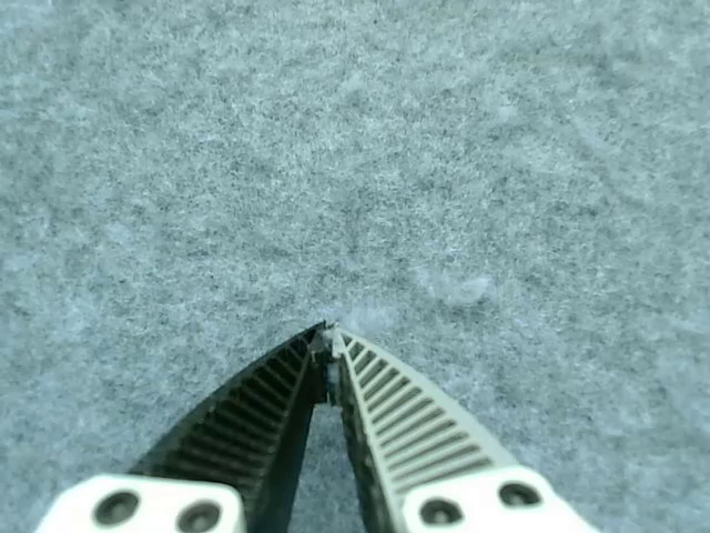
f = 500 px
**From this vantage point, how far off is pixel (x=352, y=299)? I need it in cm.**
18.6 cm.

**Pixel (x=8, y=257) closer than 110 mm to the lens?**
No.

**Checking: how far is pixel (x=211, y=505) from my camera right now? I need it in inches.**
2.8 in.

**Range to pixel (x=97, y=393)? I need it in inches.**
7.3 in.

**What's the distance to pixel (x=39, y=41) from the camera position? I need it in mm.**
197 mm.

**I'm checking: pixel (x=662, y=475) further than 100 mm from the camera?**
Yes.

